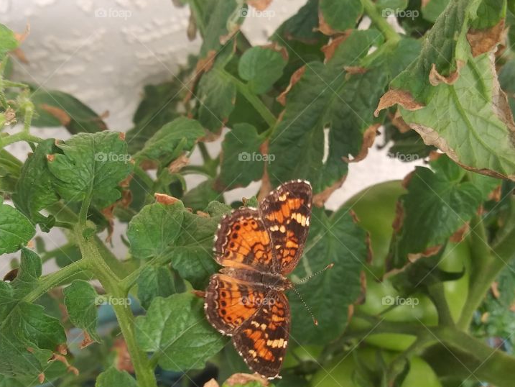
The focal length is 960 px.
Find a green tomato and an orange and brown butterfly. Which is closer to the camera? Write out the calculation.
Green tomato: pixel (384, 292), depth ≈ 28.0 cm
Orange and brown butterfly: pixel (259, 275), depth ≈ 21.7 cm
Comparison: 21.7 < 28.0
Answer: orange and brown butterfly
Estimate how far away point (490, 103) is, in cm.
19.1
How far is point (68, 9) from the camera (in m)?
0.309
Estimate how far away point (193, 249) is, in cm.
20.8
